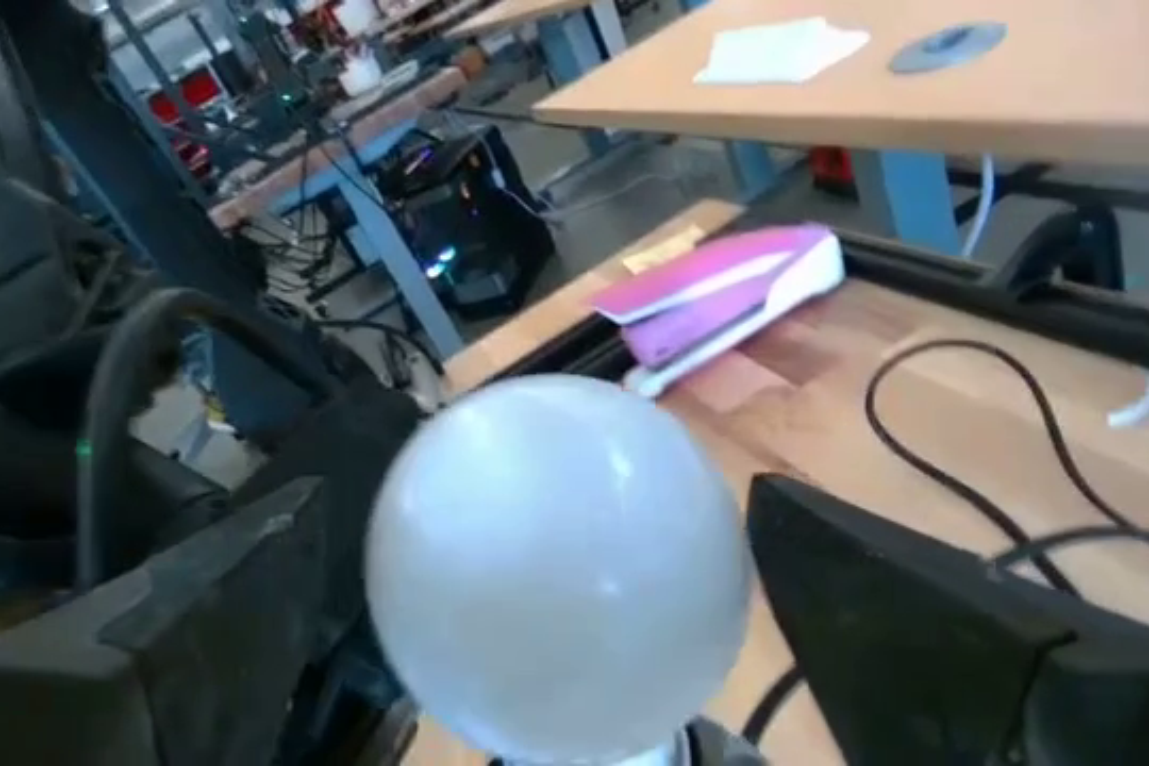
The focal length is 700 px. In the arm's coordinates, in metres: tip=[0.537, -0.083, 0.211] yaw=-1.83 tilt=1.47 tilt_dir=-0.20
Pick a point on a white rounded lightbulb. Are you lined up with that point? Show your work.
White rounded lightbulb: at (562, 558)
Where the gripper would land if lowered straight down: below the image
Gap right in the image ≈ 0.003 m
Gap up in the image ≈ -0.019 m, ignoring height (the point only appears above the landing spot because of the viewpoint)
Image right, in the arm's axes = (cos(yaw), sin(yaw)) = (cos(-1.83), sin(-1.83)) = (-0.256, -0.967)
Image up, in the arm's axes = (-sin(yaw), cos(yaw)) = (0.967, -0.256)
Move = gap right × image right + gap up × image up = 0.003 × (-0.256, -0.967) + (-0.019) × (0.967, -0.256) = (-0.019, 0.002) m
Target = tip + move = (0.537, -0.083) + (-0.019, 0.002) = (0.518, -0.081) m
Distance to move = √((-0.019)² + 0.002²) = 0.019 m
Lined up (within 0.02 m)? 0.019 < 0.02, so yes
